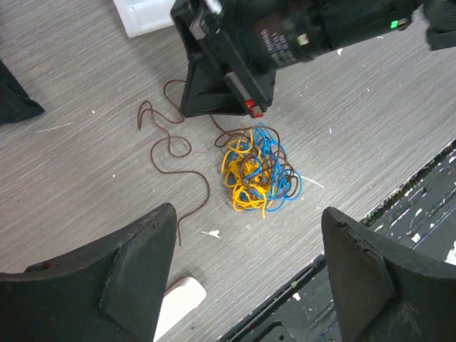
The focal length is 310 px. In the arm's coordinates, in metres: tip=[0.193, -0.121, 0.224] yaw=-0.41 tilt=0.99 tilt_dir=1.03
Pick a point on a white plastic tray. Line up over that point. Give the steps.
White plastic tray: pixel (143, 11)
Going straight down, the gripper lands at: (214, 205)
Gap right in the picture ≈ -0.078 m
Gap up in the picture ≈ 0.196 m
Picture right, in the arm's axes = (cos(yaw), sin(yaw)) = (cos(-0.41), sin(-0.41)) = (0.917, -0.399)
Picture up, in the arm's axes = (-sin(yaw), cos(yaw)) = (0.399, 0.917)
Move = gap right · picture right + gap up · picture up = -0.078 · (0.917, -0.399) + 0.196 · (0.399, 0.917) = (0.007, 0.211) m
New position = tip + move = (0.193, -0.121) + (0.007, 0.211) = (0.200, 0.090) m
Distance to move = √(0.007² + 0.211²) = 0.211 m
Already lined up (within 0.02 m)? 0.211 ≥ 0.02, so no
